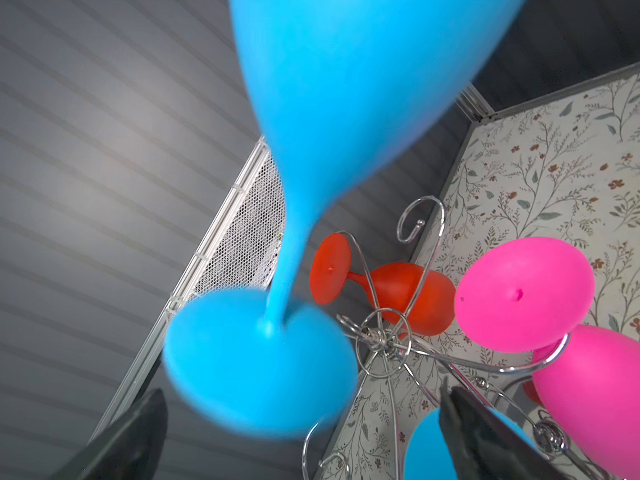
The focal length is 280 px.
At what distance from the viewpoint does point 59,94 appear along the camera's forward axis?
43.1cm

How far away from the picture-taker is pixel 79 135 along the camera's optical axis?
44.4 cm

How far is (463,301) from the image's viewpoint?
20.3 centimetres

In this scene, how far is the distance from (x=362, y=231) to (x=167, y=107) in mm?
478

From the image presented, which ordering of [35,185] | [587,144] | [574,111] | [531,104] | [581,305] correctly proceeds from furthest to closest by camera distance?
[531,104], [574,111], [587,144], [35,185], [581,305]

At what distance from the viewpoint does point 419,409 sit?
0.538 m

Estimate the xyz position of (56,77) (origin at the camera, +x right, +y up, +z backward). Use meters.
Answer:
(-0.422, 0.244, -0.428)

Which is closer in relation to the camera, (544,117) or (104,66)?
(104,66)

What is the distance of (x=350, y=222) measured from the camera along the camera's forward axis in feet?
2.253

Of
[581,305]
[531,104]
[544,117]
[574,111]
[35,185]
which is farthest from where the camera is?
[531,104]

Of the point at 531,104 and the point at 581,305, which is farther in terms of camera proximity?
the point at 531,104

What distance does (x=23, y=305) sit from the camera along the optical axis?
42.7 centimetres

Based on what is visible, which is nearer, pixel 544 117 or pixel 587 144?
pixel 587 144

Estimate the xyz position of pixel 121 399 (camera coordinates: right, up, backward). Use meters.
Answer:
(-0.353, -0.265, -0.480)

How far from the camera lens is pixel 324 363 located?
0.112 metres

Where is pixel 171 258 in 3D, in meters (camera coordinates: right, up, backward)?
(-0.281, -0.033, -0.515)

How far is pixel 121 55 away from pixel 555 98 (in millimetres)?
856

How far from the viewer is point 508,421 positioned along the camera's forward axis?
0.560ft

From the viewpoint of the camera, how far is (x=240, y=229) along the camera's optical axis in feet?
1.686

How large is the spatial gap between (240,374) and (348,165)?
0.073 meters

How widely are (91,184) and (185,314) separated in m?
0.487

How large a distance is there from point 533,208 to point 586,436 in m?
0.443

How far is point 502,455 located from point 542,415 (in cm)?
43.2
